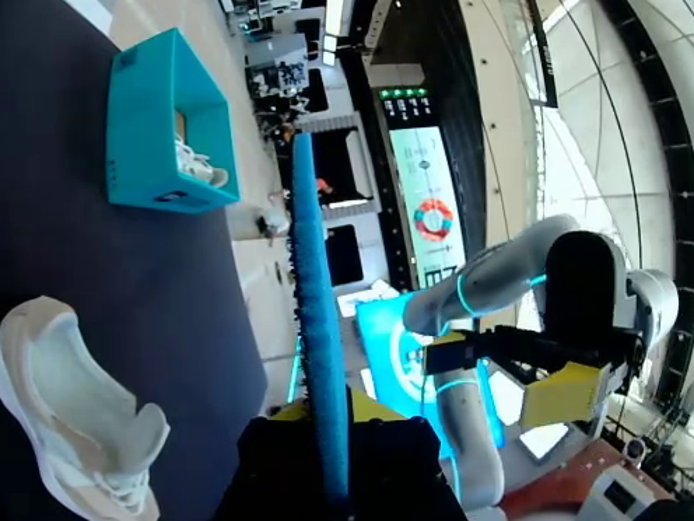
**Question:** What's the as-the-crow-flies distance from the point at <584, 170> to the point at <535, 188> in m? Format: JSON
**Answer:** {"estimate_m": 1.44}

**Question:** Which is more close to camera, the point at <398, 254> or the point at <535, 188>? Format: JSON
**Answer:** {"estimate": "point at <535, 188>"}

**Question:** the depth at the point at <385, 359> in m? Format: JSON
**Answer:** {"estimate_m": 1.53}

**Question:** Along the viewing direction, how far away is the point at <584, 170> in m? Format: JSON
**Answer:** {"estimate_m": 4.40}

**Question:** does the point at <168, 241> sit closer to the lens than the point at <518, 143> does
Format: JSON
**Answer:** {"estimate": true}

**Question:** What's the distance between the point at <321, 59> and the point at <168, 241> in m? Format: JSON
**Answer:** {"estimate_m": 8.66}

**Question:** How far off is the point at <321, 59> from whoever took this picture in m? Format: JSON
**Answer:** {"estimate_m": 7.04}

